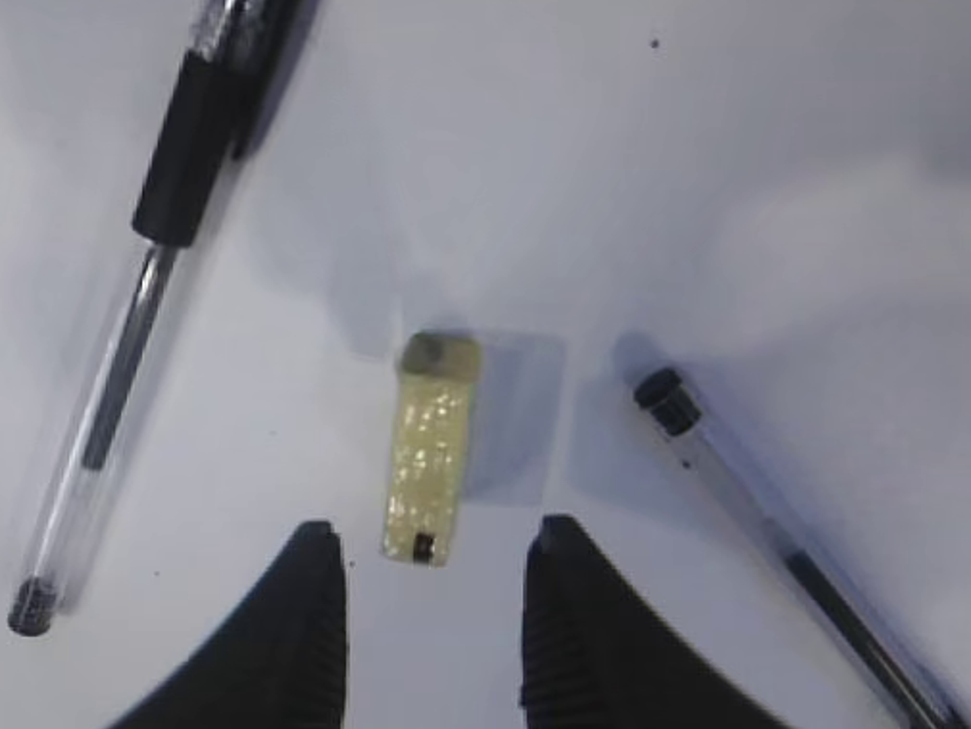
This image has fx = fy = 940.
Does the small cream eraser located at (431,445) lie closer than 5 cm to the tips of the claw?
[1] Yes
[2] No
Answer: 1
